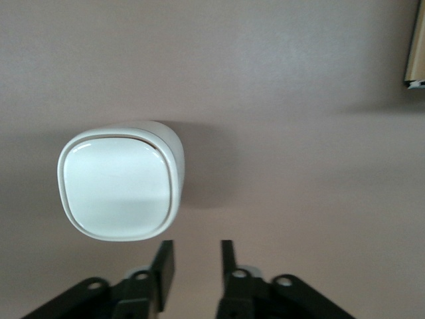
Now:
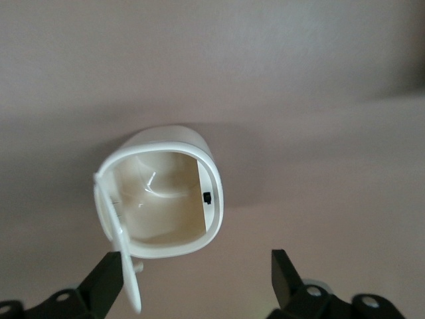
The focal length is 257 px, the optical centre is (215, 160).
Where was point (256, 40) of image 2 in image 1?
[231, 46]
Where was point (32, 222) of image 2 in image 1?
[8, 205]
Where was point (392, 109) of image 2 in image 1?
[366, 122]
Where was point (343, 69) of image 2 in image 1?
[317, 79]
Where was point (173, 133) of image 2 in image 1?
[138, 124]
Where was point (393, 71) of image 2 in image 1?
[367, 85]
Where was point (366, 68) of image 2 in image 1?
[340, 80]
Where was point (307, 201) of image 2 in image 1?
[278, 209]
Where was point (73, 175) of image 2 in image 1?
[50, 162]
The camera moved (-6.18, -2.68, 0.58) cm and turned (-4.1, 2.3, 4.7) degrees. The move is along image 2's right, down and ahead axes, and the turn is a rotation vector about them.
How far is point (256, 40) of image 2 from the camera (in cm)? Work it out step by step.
In image 1: (231, 46)
Lens distortion: small
With the camera's turn undone = (231, 46) rotated by (4.1, -2.3, -4.7) degrees = (211, 23)
Disparity in x = 211 - 256 = -45 px
Pixels from centre = 211 - 215 = -4 px
Depth = (focal length * move right - pixels from centre * move ahead) / disparity = (257 * (-6.18) - (-4) * 0.58) / (-45) = (-1588.26 - (-2.32)) / (-45) = -1585.94 / (-45) = 35.2 cm
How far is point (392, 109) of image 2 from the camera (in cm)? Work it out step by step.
In image 1: (366, 122)
Lens distortion: small
With the camera's turn undone = (366, 122) rotated by (4.1, -2.3, -4.7) degrees = (350, 92)
Disparity in x = 350 - 392 = -42 px
Pixels from centre = 350 - 215 = 135 px
Depth = (focal length * move right - pixels from centre * move ahead) / disparity = (257 * (-6.18) - 135 * 0.58) / (-42) = (-1588.26 - 78.3) / (-42) = -1666.56 / (-42) = 39.7 cm
